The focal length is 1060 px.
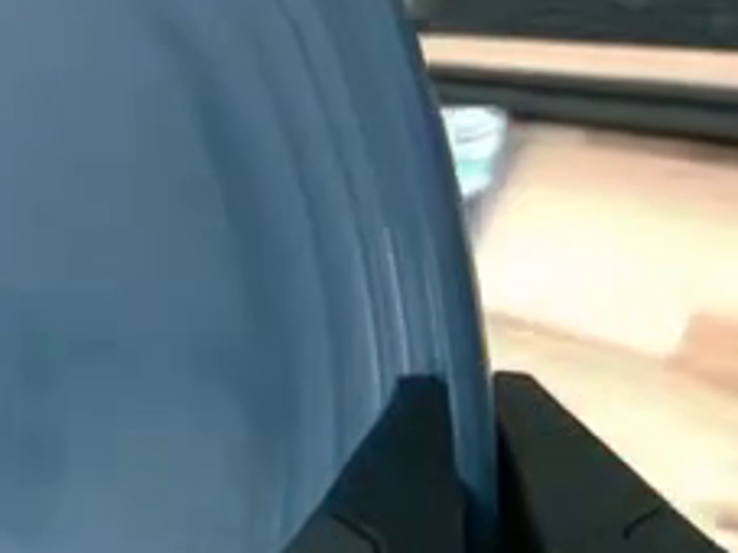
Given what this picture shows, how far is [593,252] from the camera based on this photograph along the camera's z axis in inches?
18.96

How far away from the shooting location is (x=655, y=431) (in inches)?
16.91

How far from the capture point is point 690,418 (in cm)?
42.1

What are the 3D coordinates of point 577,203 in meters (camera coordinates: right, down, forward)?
(0.097, -0.035, 0.497)

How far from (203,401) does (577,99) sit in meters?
0.401

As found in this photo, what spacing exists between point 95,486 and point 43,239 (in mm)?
38

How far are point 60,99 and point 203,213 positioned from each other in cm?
3.0

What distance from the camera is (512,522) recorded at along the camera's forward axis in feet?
0.259

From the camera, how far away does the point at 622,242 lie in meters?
0.474

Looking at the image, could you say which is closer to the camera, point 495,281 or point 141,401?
point 141,401

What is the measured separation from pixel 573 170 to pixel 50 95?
381 mm

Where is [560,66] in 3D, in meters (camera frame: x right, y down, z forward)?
(0.095, -0.105, 0.525)

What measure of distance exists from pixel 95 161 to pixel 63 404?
0.125 feet

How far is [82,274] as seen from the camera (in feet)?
0.514

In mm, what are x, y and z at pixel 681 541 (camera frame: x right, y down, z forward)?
(21, 18, 71)

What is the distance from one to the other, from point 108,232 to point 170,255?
0.012 m

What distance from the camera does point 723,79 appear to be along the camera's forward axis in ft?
1.492

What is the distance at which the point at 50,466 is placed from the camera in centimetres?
16.2

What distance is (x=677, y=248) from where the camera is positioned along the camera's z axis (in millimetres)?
454
